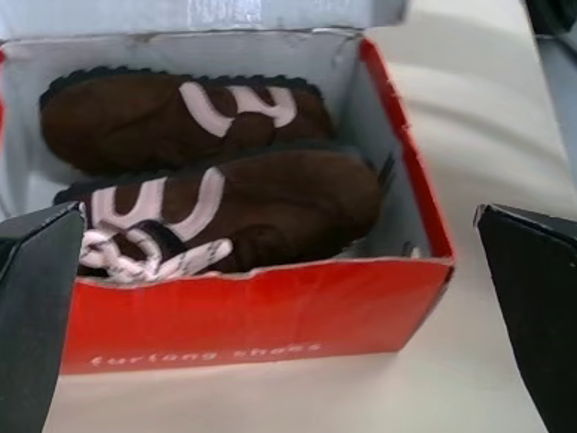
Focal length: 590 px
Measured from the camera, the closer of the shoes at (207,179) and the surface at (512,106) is the shoes at (207,179).
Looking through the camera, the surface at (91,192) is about 25.9 centimetres away.
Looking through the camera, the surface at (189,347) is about 25.9 centimetres away.
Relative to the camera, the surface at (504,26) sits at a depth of 47.0 centimetres.
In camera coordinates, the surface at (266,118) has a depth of 29.4 centimetres.
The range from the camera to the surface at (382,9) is 29.2 centimetres.
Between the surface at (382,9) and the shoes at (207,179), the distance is 12.3 centimetres.
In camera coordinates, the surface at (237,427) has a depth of 26.4 centimetres.
